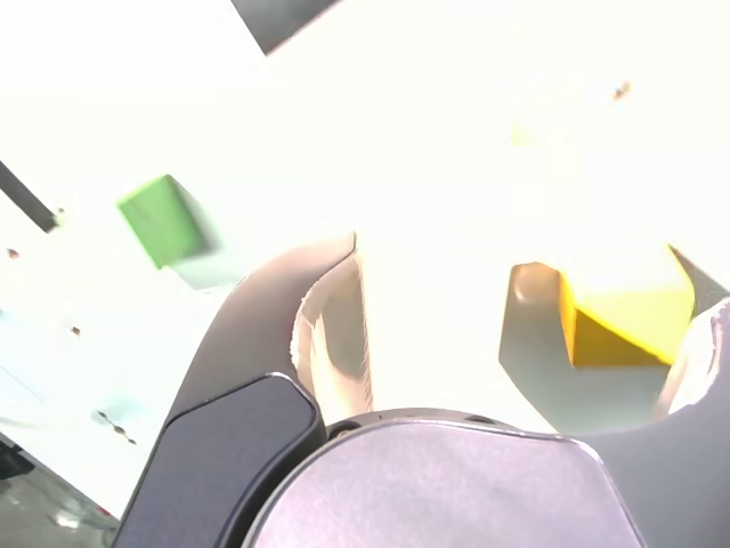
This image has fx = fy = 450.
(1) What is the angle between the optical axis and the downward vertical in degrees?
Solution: 36°.
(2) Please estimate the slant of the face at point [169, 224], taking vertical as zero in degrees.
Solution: 0°.
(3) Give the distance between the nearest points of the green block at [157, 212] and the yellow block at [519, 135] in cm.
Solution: 16.2 cm.
